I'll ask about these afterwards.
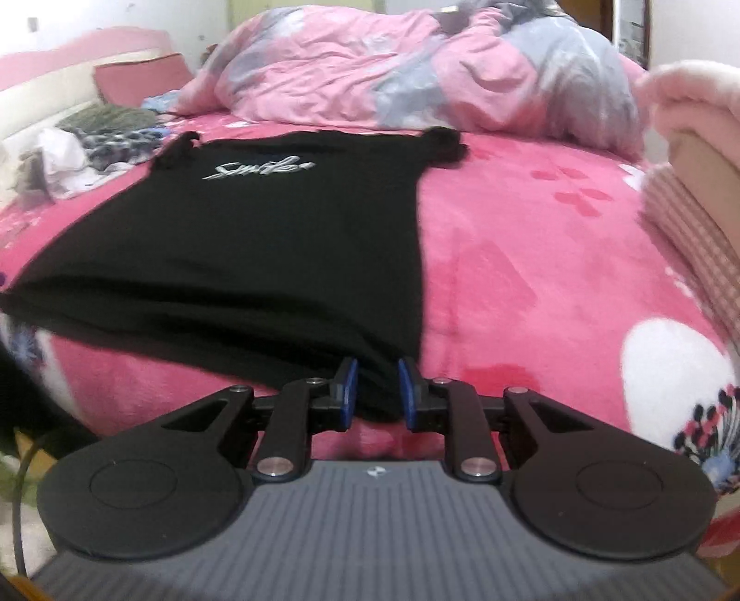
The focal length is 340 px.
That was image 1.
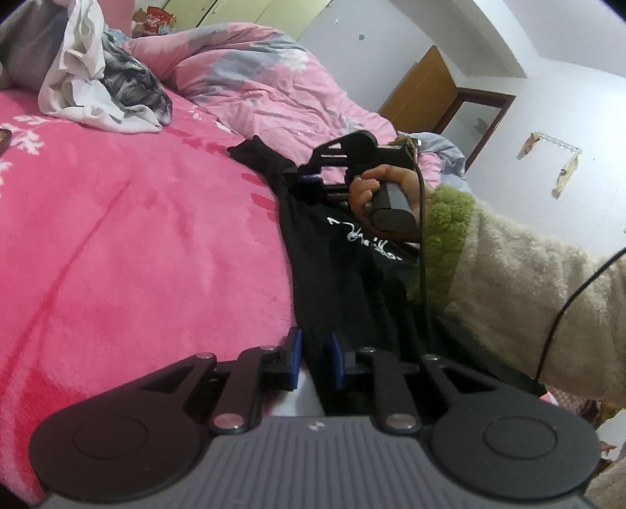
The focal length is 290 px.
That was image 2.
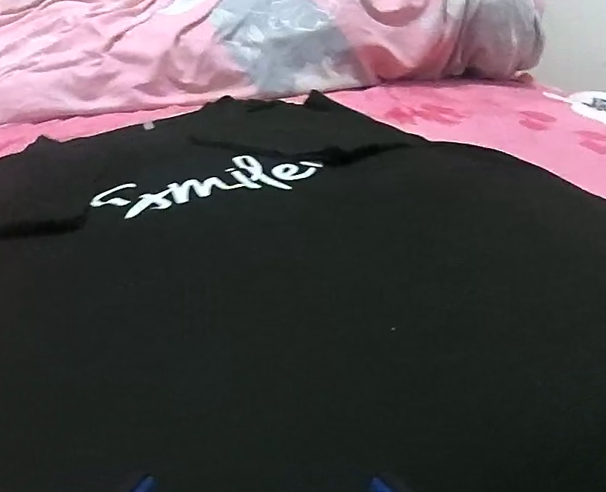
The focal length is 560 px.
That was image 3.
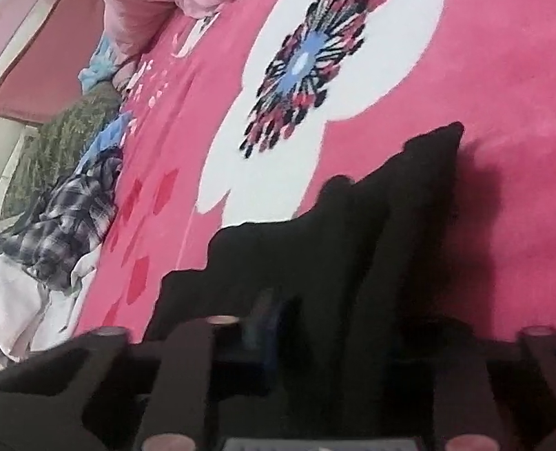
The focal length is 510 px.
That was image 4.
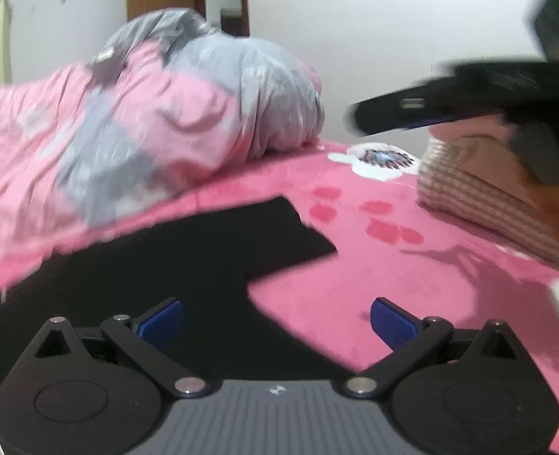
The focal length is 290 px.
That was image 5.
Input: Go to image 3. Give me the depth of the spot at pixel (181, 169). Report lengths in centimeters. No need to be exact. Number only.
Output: 44
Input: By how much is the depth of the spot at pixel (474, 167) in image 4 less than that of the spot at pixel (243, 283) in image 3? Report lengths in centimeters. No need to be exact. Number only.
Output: 13
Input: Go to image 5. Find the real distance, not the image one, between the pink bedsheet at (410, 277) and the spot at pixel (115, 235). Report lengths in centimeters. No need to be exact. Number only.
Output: 35
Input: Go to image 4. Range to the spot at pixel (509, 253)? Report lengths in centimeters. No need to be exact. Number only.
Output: 12
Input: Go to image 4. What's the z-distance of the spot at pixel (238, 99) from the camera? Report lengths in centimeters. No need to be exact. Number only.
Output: 38
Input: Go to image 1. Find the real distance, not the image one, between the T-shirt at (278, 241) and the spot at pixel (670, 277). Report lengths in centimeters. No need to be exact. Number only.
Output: 33
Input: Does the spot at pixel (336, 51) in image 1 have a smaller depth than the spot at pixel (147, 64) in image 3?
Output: no
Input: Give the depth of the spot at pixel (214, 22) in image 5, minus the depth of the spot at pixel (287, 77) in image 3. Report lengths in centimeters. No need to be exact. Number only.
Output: 157
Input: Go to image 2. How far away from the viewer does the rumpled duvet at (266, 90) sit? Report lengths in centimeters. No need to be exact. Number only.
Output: 73
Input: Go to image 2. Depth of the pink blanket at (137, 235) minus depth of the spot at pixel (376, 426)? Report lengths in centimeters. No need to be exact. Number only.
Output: 7
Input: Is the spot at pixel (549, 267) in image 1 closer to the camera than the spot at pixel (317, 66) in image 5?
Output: yes
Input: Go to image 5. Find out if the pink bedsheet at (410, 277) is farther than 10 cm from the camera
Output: yes
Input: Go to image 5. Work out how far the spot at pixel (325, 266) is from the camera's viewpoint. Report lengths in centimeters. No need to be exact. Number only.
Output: 28
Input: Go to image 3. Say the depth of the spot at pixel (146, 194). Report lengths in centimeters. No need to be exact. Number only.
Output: 38
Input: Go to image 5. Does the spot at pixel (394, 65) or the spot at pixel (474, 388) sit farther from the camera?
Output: spot at pixel (394, 65)
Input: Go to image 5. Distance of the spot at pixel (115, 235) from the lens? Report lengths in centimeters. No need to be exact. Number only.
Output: 34
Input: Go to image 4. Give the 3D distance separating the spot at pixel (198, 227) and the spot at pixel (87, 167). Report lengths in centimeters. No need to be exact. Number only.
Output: 51
